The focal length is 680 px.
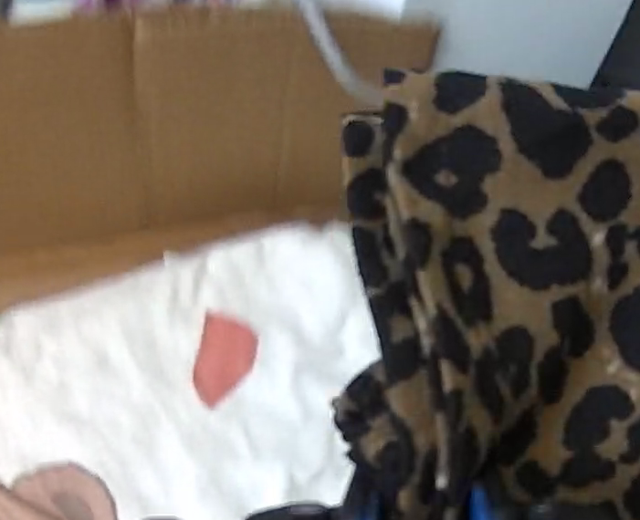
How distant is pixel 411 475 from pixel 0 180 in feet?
1.714

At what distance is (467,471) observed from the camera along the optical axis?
12.9 cm

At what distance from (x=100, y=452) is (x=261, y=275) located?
0.206 m

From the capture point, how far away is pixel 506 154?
16.7 cm

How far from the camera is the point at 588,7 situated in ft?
1.830

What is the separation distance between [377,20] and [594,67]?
10.26 inches

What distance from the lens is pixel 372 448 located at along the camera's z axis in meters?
0.132

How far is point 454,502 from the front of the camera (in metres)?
0.122

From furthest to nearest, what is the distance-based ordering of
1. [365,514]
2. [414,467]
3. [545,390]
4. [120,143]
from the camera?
[120,143] > [545,390] > [414,467] > [365,514]

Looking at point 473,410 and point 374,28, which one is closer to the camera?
point 473,410

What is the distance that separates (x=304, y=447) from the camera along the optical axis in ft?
1.654

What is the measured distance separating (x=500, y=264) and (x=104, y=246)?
1.707 feet

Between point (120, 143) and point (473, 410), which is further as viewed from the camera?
point (120, 143)

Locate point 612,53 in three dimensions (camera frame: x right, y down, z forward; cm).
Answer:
(38.9, -29.2, 83.4)

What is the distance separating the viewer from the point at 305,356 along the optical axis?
0.552 metres

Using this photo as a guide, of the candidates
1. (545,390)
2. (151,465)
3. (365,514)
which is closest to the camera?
(365,514)

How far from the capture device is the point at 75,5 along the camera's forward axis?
512mm

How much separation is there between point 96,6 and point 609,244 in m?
0.468

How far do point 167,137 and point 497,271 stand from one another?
44.1 centimetres

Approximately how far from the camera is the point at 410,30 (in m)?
0.511

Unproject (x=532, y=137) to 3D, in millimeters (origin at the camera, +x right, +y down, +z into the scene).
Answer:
(55, -33, 168)

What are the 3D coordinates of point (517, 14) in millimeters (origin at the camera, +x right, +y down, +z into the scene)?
(165, -218, 545)
